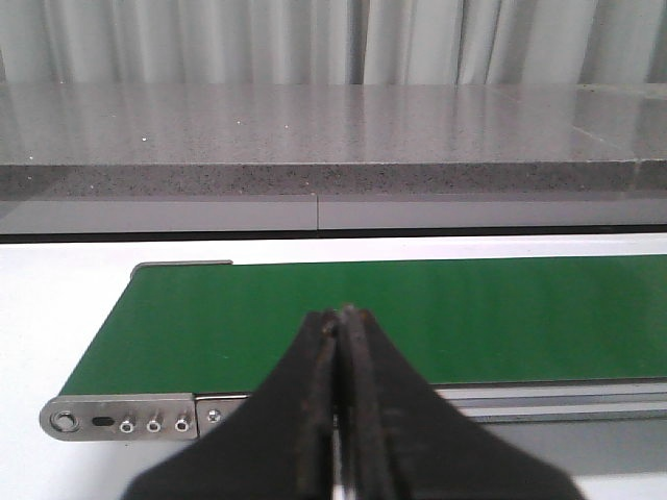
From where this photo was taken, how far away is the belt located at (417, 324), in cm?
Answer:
About 34.1 cm.
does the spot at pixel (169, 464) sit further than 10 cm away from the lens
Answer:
No.
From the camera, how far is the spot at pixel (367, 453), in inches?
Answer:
About 2.8 in.
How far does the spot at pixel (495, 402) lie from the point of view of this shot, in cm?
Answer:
About 29.0 cm.
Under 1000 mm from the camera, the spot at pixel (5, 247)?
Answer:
Yes.
